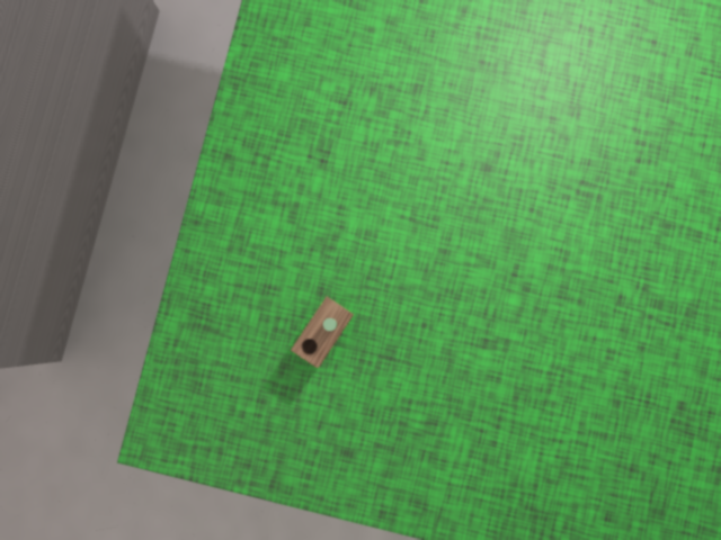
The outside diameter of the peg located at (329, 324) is 0.5 in.
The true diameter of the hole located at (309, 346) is 0.6 in.
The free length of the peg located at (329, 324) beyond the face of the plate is 1.0 in.
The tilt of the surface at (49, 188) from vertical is 0°.
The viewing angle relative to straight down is 5°.
